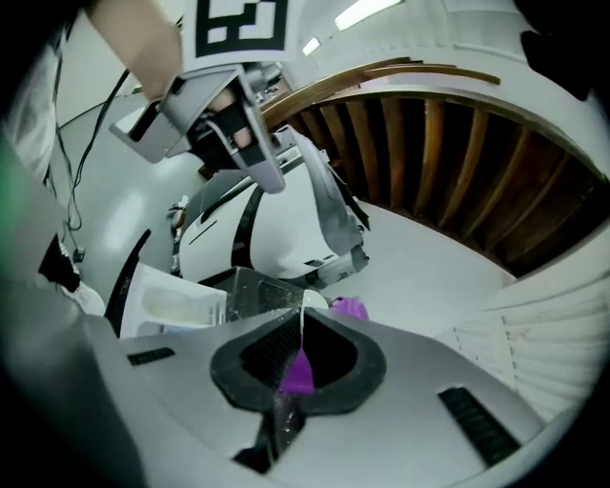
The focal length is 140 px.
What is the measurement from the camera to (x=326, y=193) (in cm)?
43.9

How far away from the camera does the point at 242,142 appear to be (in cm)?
10.0

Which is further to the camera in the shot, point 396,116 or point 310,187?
point 396,116

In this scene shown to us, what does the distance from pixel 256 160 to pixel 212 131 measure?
67 millimetres

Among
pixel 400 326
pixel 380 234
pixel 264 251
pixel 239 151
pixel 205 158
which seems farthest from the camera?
pixel 380 234

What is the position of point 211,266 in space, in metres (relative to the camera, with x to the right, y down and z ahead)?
(-0.383, 0.115, 0.525)

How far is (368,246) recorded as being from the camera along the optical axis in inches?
58.91

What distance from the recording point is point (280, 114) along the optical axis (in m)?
0.978

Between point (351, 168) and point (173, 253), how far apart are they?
1.794 m

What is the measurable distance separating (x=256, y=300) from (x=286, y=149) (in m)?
0.534

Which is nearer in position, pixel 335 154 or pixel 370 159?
pixel 370 159

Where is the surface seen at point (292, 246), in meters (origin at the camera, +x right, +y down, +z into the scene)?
(-0.040, 0.026, 0.470)

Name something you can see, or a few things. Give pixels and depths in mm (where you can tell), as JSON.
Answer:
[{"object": "drawer", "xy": [181, 306], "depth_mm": 188}, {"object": "white scoop", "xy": [312, 302]}]

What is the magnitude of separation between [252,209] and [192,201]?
0.573 metres

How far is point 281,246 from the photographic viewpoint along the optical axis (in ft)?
1.546

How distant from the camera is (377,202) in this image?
1610mm

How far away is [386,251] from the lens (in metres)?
1.378

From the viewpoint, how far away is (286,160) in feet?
1.602
